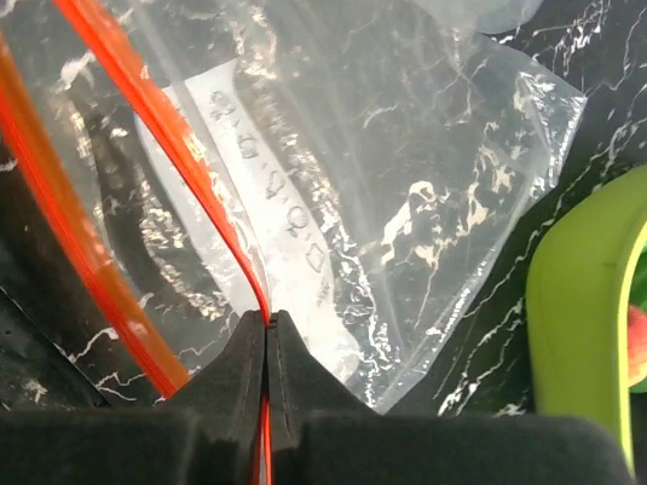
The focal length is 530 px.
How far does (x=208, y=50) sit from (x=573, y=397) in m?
0.323

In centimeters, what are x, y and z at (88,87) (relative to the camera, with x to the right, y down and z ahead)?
(-9.5, -6.3, 20.5)

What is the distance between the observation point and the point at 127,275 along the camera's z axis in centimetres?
22.1

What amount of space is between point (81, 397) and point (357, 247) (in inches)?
6.35

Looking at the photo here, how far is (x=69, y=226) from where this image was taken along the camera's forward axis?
196 mm

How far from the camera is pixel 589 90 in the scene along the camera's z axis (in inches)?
16.46

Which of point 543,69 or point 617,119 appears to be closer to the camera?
point 543,69

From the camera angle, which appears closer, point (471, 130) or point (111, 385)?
point (111, 385)

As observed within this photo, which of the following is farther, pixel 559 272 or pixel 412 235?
pixel 559 272

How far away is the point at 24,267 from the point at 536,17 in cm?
35.2

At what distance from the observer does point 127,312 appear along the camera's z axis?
0.212 metres

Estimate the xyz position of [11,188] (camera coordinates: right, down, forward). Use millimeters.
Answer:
(-121, -21, 191)

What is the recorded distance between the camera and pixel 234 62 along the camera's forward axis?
0.793 ft

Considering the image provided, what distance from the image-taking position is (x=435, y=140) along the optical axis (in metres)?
0.326

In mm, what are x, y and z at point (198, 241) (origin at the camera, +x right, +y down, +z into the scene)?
(-58, 0, 240)

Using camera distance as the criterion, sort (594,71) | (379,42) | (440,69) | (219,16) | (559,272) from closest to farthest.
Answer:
(219,16) < (379,42) < (440,69) < (559,272) < (594,71)

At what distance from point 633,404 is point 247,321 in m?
0.454

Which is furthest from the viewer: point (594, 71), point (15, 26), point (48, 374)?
point (594, 71)

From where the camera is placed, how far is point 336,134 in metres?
0.281

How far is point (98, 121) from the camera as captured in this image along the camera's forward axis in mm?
208

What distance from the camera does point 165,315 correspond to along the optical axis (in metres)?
0.234

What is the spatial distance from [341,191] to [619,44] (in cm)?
29.6

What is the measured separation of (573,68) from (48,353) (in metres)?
0.394
